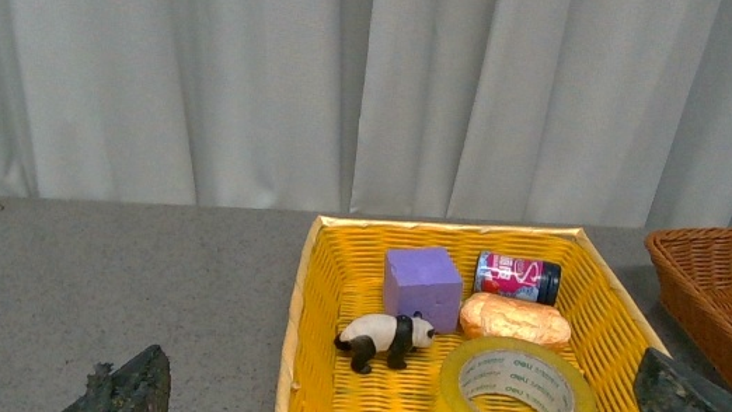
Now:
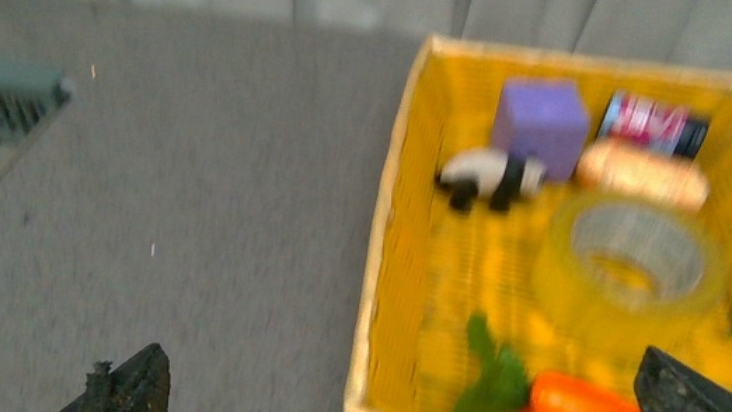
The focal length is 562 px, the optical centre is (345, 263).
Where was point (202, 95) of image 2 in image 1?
[110, 282]
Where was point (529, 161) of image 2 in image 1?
[416, 319]
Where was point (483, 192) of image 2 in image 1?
[379, 352]
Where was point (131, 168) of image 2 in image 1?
[36, 361]
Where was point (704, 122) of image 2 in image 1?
[556, 271]
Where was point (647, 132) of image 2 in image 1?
[512, 284]
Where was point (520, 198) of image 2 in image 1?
[413, 353]
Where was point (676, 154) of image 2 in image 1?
[539, 301]
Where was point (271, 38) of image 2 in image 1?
[175, 223]
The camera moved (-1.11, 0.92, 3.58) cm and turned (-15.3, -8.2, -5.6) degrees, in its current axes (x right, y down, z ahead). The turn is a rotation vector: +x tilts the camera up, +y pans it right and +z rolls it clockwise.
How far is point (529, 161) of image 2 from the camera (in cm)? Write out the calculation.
Same point in image 1: (416, 319)
Lens distortion: small
Without the rotation = (416, 319) rotated by (15.3, 8.2, 5.6) degrees = (502, 178)
Shift in x = 502 - 529 = -27 px
Pixels from centre = 502 - 345 = 157 px
Depth = (focal length * move right - pixels from centre * move ahead) / shift = (562 * (-1.11) - 157 * 3.58) / (-27) = (-623.82 - 562.06) / (-27) = -1185.88 / (-27) = 43.9 cm
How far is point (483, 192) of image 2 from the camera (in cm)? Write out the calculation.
Same point in image 1: (379, 352)
Lens distortion: small
Without the rotation = (379, 352) rotated by (15.3, 8.2, 5.6) degrees = (459, 208)
Shift in x = 459 - 483 = -24 px
Pixels from centre = 459 - 345 = 114 px
Depth = (focal length * move right - pixels from centre * move ahead) / shift = (562 * (-1.11) - 114 * 3.58) / (-24) = (-623.82 - 408.12) / (-24) = -1031.94 / (-24) = 43.0 cm
